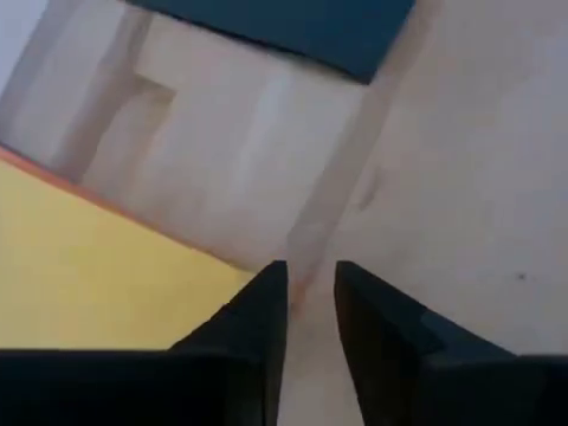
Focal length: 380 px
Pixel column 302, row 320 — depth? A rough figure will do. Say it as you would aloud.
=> fourteen centimetres
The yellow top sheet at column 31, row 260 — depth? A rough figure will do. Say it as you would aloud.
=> sixteen centimetres
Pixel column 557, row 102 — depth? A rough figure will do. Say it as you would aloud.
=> fourteen centimetres
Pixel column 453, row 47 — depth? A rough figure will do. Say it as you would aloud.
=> fifteen centimetres
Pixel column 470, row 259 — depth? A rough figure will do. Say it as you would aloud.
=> fourteen centimetres
